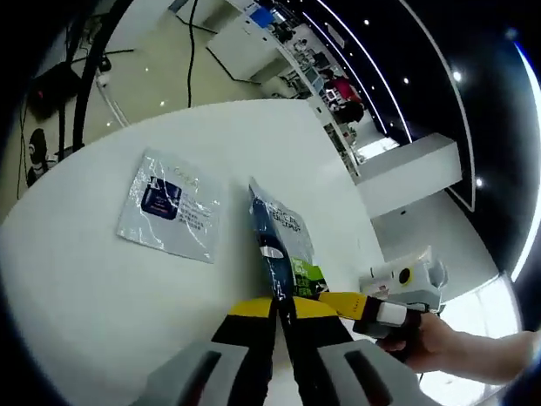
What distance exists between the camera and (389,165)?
7.504 feet

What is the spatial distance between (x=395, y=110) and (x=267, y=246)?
5719mm

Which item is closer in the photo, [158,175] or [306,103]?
[158,175]

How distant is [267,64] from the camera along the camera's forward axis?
1.93 meters

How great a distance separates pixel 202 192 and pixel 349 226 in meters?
0.41

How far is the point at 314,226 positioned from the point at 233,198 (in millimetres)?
143

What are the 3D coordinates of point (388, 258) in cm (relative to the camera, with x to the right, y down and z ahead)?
(192.2, 88.9, 247.4)

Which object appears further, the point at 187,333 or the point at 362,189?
the point at 362,189

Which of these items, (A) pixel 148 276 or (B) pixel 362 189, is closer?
(A) pixel 148 276

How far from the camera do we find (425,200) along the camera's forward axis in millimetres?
2689

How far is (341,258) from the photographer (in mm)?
300

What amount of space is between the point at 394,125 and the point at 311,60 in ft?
10.52

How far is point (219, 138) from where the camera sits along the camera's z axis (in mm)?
151

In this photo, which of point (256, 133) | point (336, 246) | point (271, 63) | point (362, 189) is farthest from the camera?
point (362, 189)

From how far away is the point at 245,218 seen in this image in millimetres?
139

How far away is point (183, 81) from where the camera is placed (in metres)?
1.19

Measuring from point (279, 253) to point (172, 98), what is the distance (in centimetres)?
140.8

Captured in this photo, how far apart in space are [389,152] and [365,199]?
3.211ft

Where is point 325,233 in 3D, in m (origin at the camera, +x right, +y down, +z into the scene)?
(0.085, 0.046, 0.273)

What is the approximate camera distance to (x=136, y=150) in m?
0.08

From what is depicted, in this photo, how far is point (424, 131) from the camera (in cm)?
289.4

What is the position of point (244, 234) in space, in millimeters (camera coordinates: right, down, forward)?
(-19, 23, 132)

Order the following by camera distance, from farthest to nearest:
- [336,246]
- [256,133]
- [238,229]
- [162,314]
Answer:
[336,246] → [256,133] → [238,229] → [162,314]
